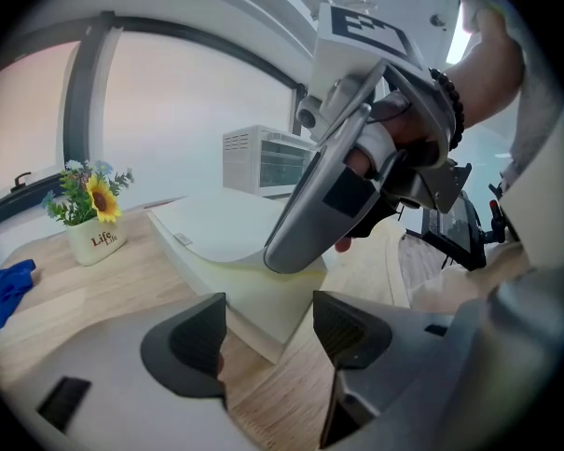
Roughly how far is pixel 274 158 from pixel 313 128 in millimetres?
405

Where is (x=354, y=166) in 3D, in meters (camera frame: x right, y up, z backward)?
(0.044, 0.035, -0.076)

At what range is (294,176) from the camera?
630 mm

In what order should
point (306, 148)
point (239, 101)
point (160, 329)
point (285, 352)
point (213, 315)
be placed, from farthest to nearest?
point (239, 101) → point (306, 148) → point (285, 352) → point (213, 315) → point (160, 329)

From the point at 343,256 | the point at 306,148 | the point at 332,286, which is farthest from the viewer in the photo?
the point at 306,148

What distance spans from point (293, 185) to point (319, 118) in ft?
1.76

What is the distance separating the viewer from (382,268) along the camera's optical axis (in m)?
0.23

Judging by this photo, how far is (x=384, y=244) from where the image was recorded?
12.75 inches

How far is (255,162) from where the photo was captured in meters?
0.44

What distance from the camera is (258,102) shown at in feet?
2.97

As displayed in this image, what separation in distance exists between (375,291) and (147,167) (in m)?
1.01

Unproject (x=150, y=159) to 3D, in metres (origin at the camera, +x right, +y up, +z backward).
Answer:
(-0.696, 0.355, -0.529)

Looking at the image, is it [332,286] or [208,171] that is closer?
[332,286]

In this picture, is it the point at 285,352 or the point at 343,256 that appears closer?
the point at 285,352

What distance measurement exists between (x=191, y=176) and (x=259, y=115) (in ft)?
2.44

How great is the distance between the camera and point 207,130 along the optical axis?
71.5 cm

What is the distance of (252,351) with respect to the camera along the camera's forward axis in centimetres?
10.2

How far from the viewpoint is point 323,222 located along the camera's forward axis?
0.09 m

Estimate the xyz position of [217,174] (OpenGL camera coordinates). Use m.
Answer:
(-0.449, 0.360, -0.895)

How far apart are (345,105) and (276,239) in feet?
0.37

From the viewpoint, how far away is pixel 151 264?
171 mm

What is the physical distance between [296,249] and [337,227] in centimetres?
3.1

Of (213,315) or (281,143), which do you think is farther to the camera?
(281,143)
